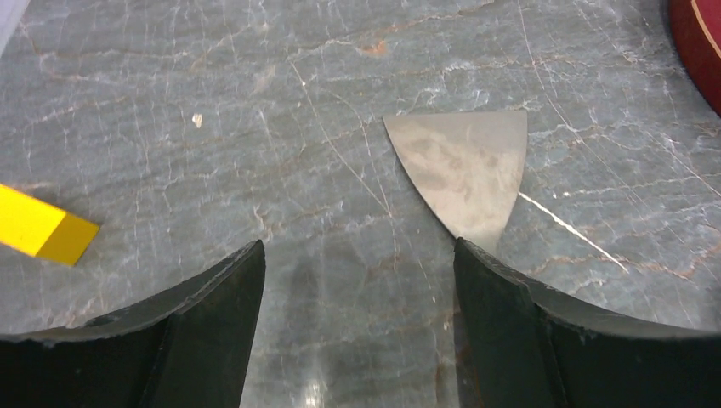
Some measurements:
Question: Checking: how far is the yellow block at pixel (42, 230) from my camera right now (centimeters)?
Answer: Approx. 18.3 centimeters

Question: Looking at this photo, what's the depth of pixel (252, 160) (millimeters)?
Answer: Approx. 222 millimeters

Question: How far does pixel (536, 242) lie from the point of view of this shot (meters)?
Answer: Approx. 0.200 meters

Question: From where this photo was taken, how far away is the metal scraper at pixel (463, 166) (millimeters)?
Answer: Approx. 215 millimeters

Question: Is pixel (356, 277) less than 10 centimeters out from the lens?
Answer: No

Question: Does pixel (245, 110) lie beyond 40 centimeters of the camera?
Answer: No

